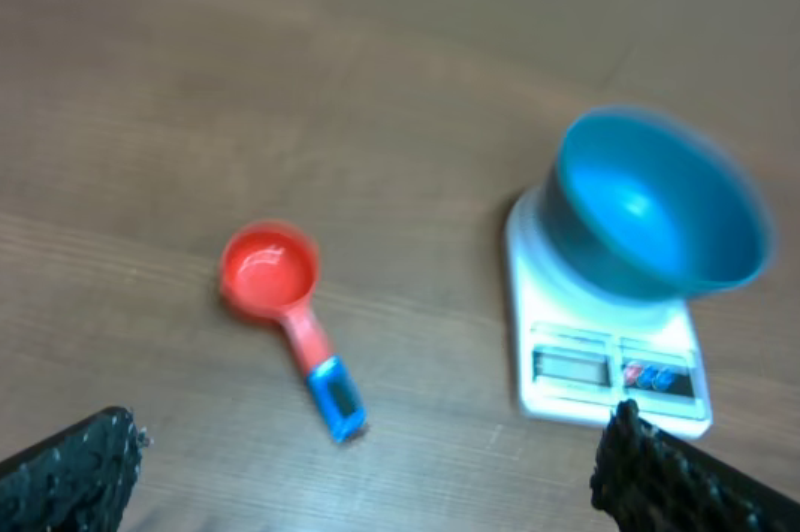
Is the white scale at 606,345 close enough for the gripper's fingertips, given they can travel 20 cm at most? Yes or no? No.
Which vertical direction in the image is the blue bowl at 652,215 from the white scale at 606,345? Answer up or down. Up.
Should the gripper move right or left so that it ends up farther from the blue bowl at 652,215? Left.
